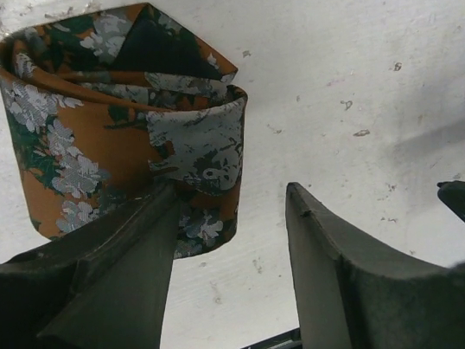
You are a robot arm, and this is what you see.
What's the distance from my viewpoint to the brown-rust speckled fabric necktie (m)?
0.122

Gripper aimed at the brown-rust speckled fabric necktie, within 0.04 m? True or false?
false

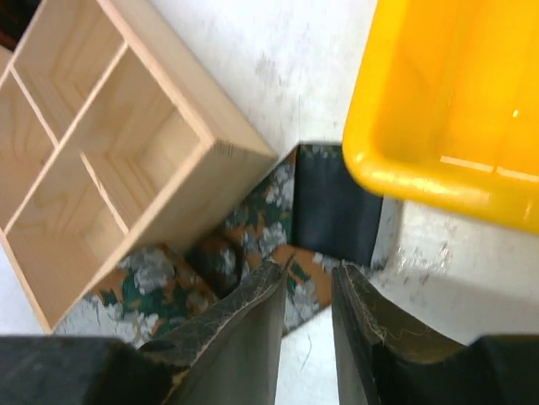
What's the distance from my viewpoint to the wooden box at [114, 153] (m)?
0.248

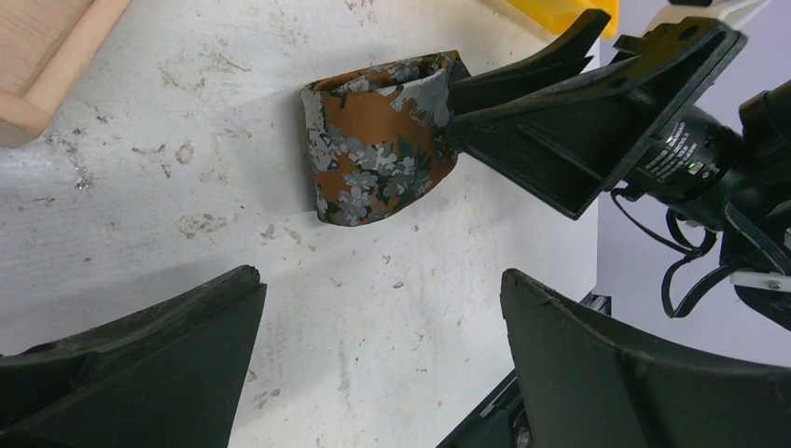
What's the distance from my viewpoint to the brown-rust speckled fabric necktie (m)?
0.177

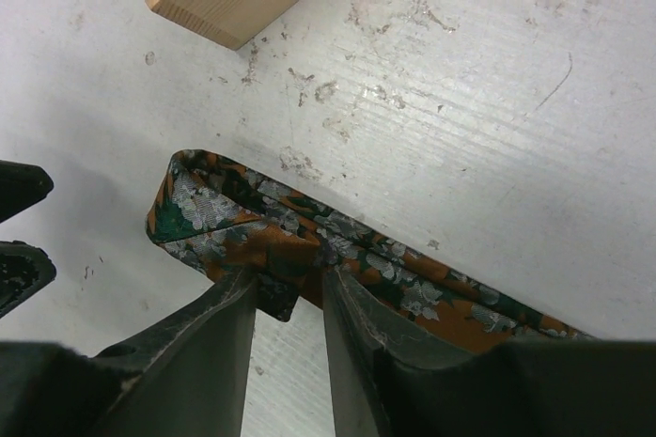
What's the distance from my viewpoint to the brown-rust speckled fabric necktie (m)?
0.148

